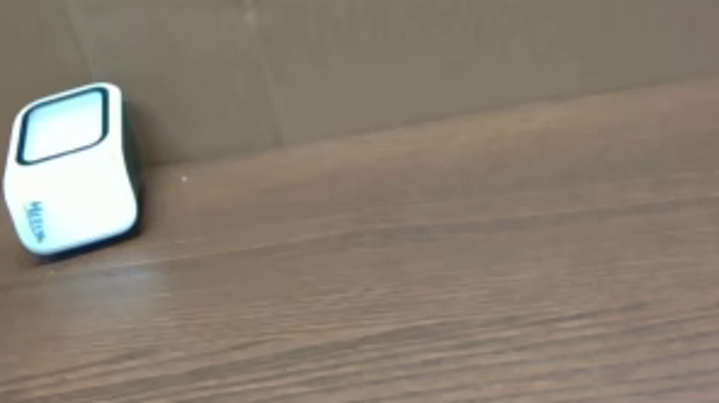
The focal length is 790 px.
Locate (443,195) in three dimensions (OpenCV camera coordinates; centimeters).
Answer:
(5.3, -0.5, 52.6)

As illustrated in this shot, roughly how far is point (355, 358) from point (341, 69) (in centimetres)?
28.7

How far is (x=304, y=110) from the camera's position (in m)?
0.64

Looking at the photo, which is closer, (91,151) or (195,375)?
(195,375)

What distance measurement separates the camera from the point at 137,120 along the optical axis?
0.67m

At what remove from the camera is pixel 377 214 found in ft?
1.71

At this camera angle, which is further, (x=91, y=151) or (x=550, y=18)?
(x=550, y=18)

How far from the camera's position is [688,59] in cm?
59.3

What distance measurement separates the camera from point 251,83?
25.05 inches

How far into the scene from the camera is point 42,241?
0.55m

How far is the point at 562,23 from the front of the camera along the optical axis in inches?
23.12

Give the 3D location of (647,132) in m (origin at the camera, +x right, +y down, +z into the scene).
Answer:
(0.190, -0.047, 0.544)

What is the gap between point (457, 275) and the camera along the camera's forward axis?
0.45 meters

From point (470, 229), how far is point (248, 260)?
0.14m

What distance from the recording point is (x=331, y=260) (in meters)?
0.48

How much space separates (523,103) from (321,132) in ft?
0.53

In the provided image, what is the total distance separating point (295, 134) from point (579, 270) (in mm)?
298

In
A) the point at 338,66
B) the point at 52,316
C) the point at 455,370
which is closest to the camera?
the point at 455,370

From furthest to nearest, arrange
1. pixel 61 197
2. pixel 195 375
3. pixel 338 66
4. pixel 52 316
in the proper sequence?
pixel 338 66 > pixel 61 197 > pixel 52 316 > pixel 195 375

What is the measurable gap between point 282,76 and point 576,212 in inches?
10.49

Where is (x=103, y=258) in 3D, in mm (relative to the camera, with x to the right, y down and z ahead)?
(-183, 41, 550)

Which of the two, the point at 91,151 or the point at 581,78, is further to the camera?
the point at 581,78

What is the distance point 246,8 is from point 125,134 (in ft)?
0.45
